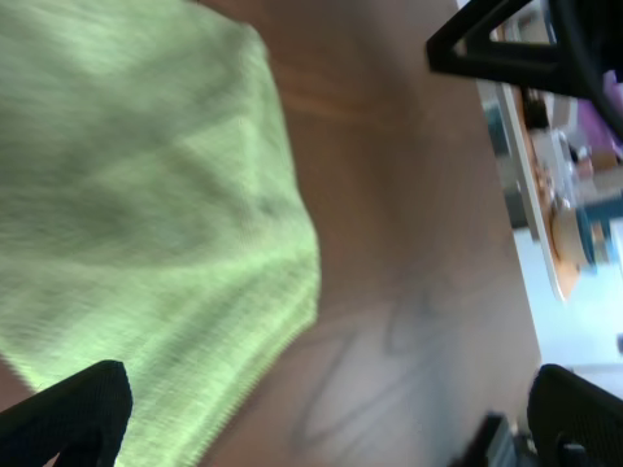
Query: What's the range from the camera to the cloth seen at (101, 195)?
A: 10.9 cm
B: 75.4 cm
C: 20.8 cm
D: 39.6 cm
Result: C
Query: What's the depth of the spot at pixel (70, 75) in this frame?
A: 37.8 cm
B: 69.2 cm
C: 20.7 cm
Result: C
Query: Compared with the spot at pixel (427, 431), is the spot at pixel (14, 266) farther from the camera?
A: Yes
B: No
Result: B
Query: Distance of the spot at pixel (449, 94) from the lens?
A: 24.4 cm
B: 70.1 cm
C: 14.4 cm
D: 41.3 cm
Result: B
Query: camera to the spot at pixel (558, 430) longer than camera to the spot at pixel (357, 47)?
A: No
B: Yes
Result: A
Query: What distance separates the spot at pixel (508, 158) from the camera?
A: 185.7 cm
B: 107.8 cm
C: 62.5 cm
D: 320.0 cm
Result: B
